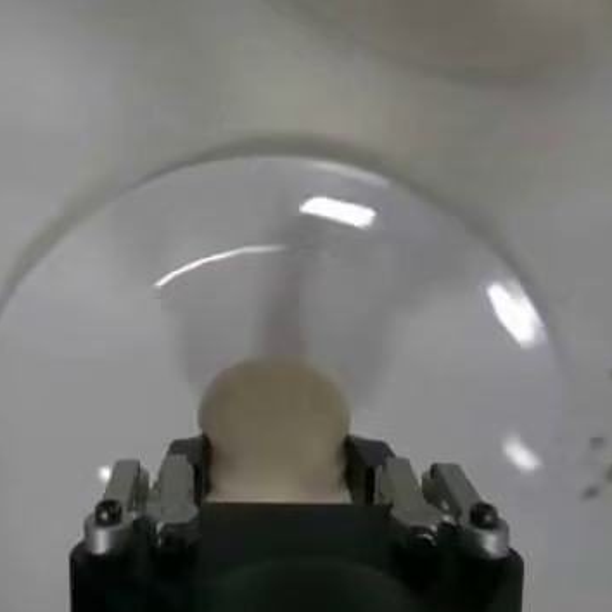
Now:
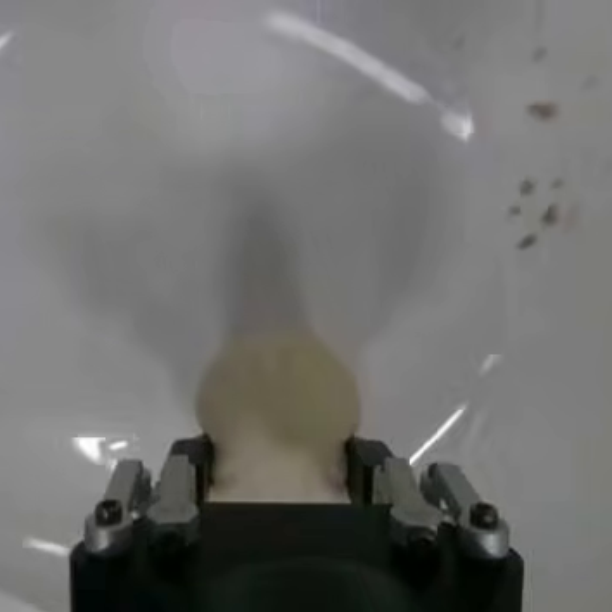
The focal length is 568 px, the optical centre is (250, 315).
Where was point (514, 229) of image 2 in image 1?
[581, 476]
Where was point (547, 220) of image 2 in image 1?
[611, 476]
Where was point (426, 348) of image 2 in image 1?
hidden
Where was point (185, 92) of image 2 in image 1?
[318, 303]
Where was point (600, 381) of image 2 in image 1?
out of view
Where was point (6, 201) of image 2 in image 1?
[141, 367]
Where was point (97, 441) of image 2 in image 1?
hidden
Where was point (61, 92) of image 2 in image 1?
[211, 282]
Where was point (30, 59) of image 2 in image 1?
[193, 251]
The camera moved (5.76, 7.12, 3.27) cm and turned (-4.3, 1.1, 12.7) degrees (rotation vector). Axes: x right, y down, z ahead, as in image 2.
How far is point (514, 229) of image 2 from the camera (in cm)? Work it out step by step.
Same point in image 1: (581, 476)
Lens distortion: small
With the camera's turn undone = (581, 476) rotated by (4.3, -1.1, -12.7) degrees = (584, 357)
Shift in y = 357 - 229 = 128 px
Pixels from centre = 357 - 315 = 42 px
Depth = (focal length * move down - pixels from centre * move ahead) / shift = (568 * 7.12 - 42 * 3.27) / 128 = (4044.16 - 137.34) / 128 = 3906.82 / 128 = 30.5 cm
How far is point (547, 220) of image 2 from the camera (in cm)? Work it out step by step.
Same point in image 1: (611, 476)
Lens distortion: small
With the camera's turn undone = (611, 476) rotated by (4.3, -1.1, -12.7) degrees = (613, 350)
Shift in y = 350 - 220 = 130 px
Pixels from centre = 350 - 315 = 35 px
Depth = (focal length * move down - pixels from centre * move ahead) / shift = (568 * 7.12 - 35 * 3.27) / 130 = (4044.16 - 114.45) / 130 = 3929.71 / 130 = 30.2 cm
